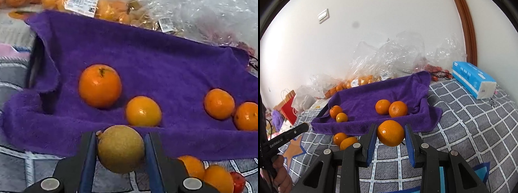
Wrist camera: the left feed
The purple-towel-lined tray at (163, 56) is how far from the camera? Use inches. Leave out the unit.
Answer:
15.0
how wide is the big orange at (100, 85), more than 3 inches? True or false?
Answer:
false
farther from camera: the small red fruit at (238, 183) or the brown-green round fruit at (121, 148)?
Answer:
small red fruit
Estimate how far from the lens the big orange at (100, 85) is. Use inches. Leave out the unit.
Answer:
8.8
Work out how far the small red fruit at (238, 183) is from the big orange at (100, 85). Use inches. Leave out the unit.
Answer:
6.4
